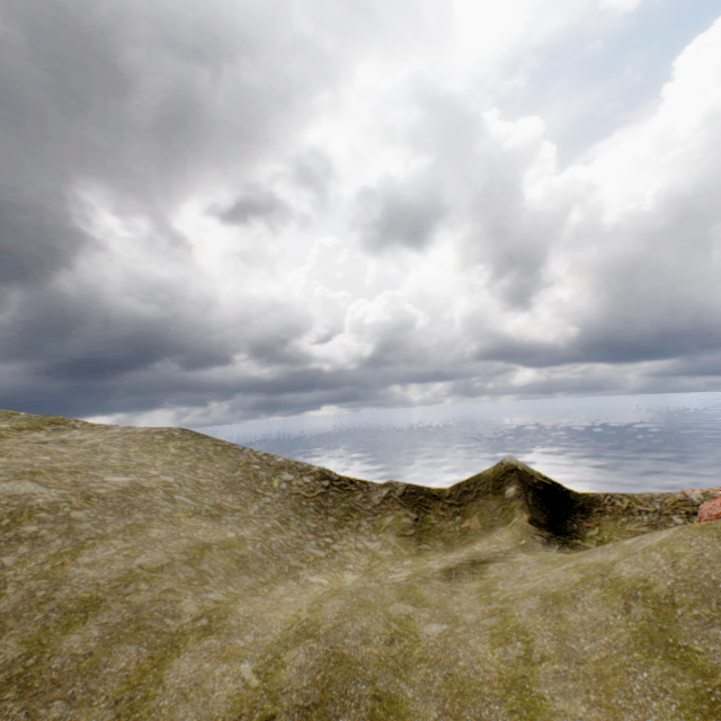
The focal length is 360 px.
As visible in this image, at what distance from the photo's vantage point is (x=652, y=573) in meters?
9.43

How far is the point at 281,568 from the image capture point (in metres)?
17.7

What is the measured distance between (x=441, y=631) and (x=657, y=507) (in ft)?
81.8

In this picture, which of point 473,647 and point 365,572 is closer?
point 473,647

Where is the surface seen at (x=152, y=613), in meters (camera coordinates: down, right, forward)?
(7.77, -6.38, 11.07)

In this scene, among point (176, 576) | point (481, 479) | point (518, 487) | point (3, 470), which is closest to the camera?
point (176, 576)

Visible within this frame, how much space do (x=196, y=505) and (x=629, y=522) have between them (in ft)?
95.8

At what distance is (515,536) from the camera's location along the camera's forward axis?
887 inches

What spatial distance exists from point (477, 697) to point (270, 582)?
989 cm

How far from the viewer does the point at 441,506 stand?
29.2 metres

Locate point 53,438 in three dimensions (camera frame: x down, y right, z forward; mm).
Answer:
(6763, -26518, 31141)

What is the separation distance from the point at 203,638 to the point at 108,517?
9.13 m

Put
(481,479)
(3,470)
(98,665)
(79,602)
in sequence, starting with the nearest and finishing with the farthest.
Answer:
(98,665)
(79,602)
(3,470)
(481,479)

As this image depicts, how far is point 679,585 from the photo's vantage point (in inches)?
347

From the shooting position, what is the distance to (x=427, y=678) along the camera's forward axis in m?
8.88

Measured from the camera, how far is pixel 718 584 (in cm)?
838

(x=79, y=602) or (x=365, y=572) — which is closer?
(x=79, y=602)

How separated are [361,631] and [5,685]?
27.8ft

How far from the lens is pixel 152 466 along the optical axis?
2466 cm

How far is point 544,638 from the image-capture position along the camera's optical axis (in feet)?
31.3

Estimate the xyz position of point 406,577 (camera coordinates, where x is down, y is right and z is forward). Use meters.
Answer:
(10.15, 2.14, 16.88)

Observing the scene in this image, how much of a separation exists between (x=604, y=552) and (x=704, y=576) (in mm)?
4821

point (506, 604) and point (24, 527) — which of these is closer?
point (506, 604)
